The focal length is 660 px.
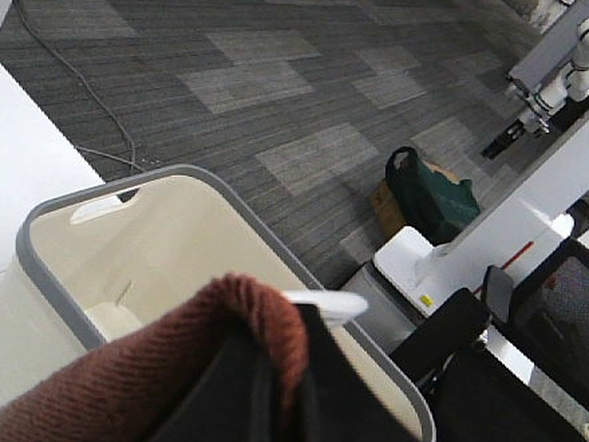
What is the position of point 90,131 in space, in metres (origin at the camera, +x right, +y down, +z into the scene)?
(-0.693, -0.302, 2.211)

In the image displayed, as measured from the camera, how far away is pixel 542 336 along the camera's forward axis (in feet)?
5.453

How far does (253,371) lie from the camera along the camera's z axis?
0.093 metres

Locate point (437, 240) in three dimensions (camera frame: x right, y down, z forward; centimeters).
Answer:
(54.7, 7.3, 256.8)

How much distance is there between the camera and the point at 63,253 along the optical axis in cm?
59.8

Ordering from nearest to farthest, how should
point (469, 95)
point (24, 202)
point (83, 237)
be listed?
point (83, 237) < point (24, 202) < point (469, 95)

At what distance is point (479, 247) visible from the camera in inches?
81.73

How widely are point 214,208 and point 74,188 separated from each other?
0.902 ft

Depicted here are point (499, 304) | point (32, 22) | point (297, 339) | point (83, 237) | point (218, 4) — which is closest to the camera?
point (297, 339)

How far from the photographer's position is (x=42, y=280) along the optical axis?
1.587 ft

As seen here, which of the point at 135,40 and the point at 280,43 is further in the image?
the point at 280,43

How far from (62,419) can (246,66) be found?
3232 mm

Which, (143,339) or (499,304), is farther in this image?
(499,304)

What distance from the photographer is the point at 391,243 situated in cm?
229.1

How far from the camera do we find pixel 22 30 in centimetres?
237.9

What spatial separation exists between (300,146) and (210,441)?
9.620ft

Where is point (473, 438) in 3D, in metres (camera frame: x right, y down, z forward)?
(0.376, 0.457, 1.451)

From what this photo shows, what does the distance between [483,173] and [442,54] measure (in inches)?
68.39

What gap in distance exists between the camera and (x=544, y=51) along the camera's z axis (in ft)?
19.992

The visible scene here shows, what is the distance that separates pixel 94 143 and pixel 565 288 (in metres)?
1.486

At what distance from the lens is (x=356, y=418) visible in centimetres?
8.2

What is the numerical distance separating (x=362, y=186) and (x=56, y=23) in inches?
58.42
